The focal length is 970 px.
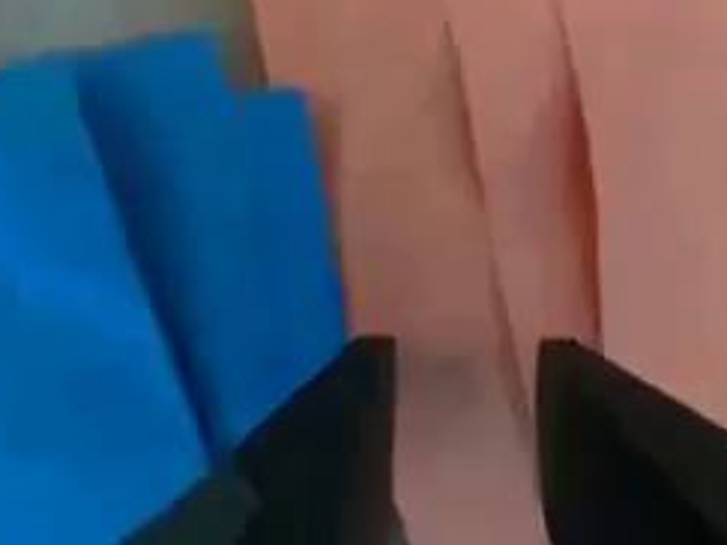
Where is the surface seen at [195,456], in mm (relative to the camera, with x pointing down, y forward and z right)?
(22, 118, -20)

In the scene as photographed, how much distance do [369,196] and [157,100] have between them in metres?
0.03

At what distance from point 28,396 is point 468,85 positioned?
6.4 cm

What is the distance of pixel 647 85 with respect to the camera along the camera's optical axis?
12.2cm

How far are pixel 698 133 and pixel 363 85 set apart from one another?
45 mm

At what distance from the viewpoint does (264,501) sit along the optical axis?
68 millimetres

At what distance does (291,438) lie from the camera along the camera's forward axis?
7.8 centimetres

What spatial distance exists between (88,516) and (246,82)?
0.180ft

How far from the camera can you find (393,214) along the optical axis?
12.0 centimetres

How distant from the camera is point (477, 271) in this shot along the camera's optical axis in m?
0.12

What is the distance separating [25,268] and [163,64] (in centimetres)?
2.8

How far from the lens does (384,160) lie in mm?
118

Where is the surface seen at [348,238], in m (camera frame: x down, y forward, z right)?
(-0.004, 0.120, -0.002)

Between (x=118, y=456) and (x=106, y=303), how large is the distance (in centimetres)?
1.9

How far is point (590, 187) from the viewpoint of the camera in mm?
124

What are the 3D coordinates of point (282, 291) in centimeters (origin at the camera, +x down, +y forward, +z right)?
(0.2, 11.6, -0.9)

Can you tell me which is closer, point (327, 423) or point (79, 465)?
point (327, 423)

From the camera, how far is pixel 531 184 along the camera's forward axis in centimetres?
12.3

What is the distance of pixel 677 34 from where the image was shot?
0.396 ft

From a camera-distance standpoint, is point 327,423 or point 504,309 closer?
point 327,423
